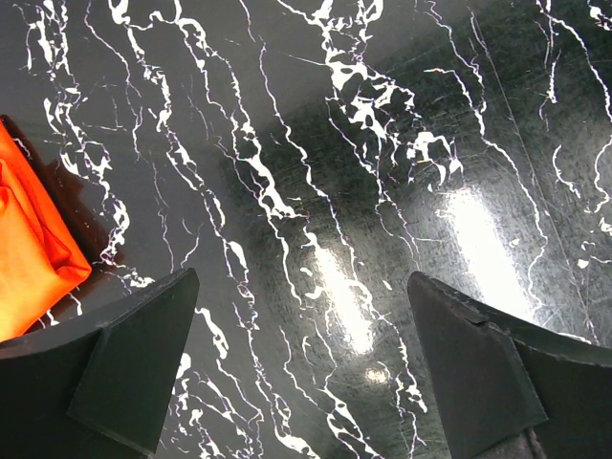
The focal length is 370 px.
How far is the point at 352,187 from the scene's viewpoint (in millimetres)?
305

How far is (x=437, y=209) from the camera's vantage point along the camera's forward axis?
29.1cm

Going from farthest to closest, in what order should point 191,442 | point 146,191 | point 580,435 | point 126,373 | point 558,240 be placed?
1. point 191,442
2. point 146,191
3. point 558,240
4. point 126,373
5. point 580,435

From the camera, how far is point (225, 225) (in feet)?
1.104

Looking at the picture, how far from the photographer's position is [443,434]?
0.318 metres

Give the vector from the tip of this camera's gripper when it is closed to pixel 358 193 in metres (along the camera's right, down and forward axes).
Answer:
(0.043, -0.051, 0.155)

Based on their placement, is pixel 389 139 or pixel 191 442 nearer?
pixel 389 139

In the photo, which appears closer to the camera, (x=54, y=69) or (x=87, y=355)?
(x=87, y=355)

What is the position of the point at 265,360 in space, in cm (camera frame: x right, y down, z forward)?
(-3.9, 11.8, 34.7)

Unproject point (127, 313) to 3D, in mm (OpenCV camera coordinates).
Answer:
(-47, 21, 97)

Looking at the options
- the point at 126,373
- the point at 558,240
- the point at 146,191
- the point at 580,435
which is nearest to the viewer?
the point at 580,435

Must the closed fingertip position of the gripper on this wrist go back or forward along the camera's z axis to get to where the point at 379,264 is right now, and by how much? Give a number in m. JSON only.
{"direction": "forward", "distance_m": 0.159}

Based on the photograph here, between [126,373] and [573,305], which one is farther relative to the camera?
[573,305]

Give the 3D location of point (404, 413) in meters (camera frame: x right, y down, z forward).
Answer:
(0.085, 0.157, 0.323)

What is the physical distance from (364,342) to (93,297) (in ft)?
0.920

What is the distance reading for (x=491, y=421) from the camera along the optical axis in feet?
0.286

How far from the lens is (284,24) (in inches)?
11.73

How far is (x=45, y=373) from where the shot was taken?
0.210 ft

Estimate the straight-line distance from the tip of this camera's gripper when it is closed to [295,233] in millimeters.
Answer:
174

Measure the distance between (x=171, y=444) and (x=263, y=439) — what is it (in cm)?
10.6

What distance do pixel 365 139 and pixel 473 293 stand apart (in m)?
0.149

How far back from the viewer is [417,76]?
0.920 feet

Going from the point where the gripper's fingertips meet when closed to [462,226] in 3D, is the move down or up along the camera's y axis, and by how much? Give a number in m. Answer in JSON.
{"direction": "up", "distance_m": 0.025}

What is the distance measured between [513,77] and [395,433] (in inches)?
11.98

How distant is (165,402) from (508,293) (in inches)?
10.32

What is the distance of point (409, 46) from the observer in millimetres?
279

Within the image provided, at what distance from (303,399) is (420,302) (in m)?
0.243
